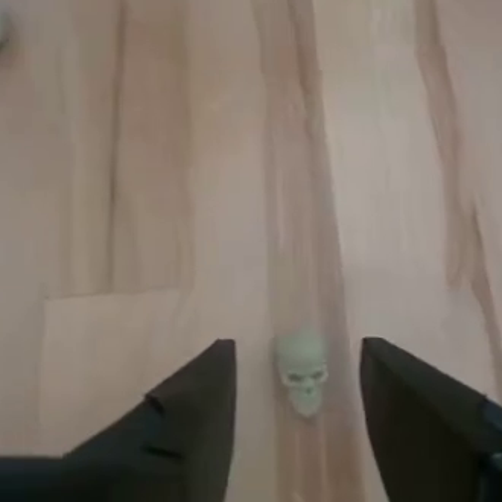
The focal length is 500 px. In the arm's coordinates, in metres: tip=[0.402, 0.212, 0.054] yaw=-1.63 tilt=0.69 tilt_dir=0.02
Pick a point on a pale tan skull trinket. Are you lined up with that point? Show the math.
Pale tan skull trinket: at (300, 371)
Spot straight below the gripper: (294, 379)
Error right in the picture ≈ 0.002 m
Error up in the picture ≈ 0.002 m
Picture right, in the arm's axes = (cos(yaw), sin(yaw)) = (cos(-1.63), sin(-1.63)) = (-0.059, -0.998)
Picture up, in the arm's axes = (-sin(yaw), cos(yaw)) = (0.998, -0.059)
Move = error right × picture right + error up × picture up = 0.002 × (-0.059, -0.998) + 0.002 × (0.998, -0.059) = (0.002, -0.002) m
Goal = tip + move = (0.402, 0.212) + (0.002, -0.002) = (0.404, 0.210) m
Length of the move = √(0.002² + (-0.002)²) = 0.003 m
Lined up (within 0.02 m)? 0.003 < 0.02, so yes
